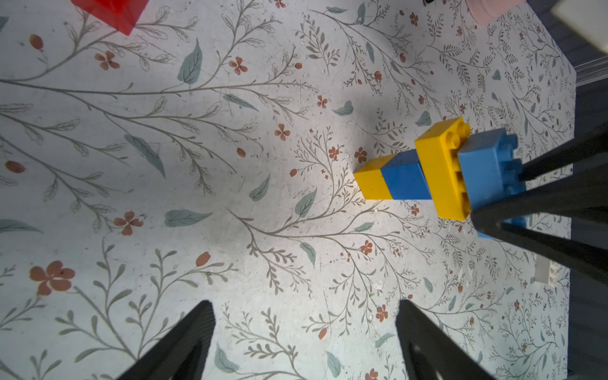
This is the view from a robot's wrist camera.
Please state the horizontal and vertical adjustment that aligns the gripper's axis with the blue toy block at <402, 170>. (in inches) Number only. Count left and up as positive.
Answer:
[-3.2, 0.9]
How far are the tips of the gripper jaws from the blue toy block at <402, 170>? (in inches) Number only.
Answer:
5.1
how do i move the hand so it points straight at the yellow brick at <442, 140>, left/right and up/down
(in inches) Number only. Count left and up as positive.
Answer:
[-3.3, 2.2]
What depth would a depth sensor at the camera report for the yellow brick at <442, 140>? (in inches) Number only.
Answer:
5.1
